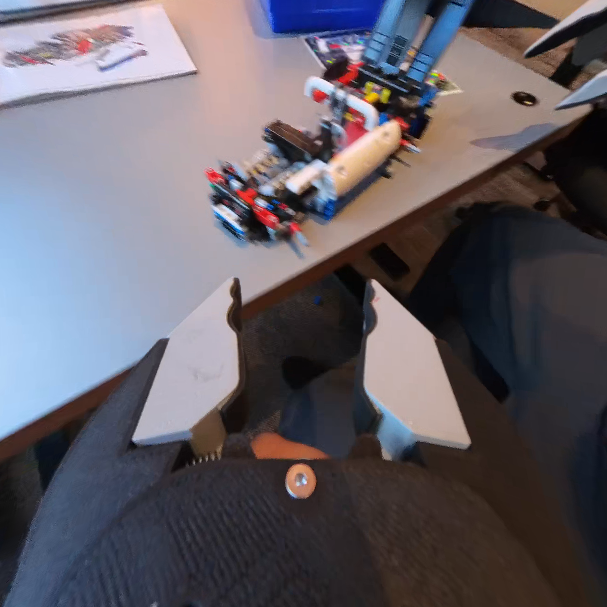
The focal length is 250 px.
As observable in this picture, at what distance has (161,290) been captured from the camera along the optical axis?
0.664 ft

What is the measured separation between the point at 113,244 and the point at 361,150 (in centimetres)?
22.6

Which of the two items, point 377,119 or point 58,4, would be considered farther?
point 58,4

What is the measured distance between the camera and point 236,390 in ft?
0.236

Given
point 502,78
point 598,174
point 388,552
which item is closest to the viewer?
point 388,552

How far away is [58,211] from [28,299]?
0.089 m

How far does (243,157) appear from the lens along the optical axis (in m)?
0.273

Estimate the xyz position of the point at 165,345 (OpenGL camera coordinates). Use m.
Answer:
(-0.047, -0.014, -0.087)

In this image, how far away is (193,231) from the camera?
0.228 m

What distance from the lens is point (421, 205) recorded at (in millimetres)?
253

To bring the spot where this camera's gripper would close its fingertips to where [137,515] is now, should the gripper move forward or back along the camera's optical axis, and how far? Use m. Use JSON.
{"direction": "back", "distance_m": 0.107}

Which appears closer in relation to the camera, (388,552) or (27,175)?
(388,552)

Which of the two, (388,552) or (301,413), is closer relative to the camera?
(388,552)

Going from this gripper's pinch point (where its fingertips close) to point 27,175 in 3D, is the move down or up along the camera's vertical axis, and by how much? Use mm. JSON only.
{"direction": "up", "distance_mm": 110}

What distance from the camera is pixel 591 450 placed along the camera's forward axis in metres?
0.249

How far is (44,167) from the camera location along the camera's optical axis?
253 millimetres

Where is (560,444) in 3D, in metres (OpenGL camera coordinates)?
(0.259, -0.143, -0.257)

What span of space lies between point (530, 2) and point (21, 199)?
661mm

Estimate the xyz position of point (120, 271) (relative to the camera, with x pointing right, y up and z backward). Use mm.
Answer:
(-149, 26, -208)

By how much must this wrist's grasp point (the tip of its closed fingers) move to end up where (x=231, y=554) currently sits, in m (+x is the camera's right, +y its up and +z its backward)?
(-0.011, -0.056, 0.111)

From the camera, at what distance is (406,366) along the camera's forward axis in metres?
0.079

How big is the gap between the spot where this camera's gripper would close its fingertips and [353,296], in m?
0.843

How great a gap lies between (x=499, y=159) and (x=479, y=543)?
1.221 feet

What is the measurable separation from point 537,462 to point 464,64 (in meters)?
0.525

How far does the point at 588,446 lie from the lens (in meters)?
0.252

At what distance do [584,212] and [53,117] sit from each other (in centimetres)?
109.5

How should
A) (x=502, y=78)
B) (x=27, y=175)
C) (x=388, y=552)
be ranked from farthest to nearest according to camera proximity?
(x=502, y=78), (x=27, y=175), (x=388, y=552)
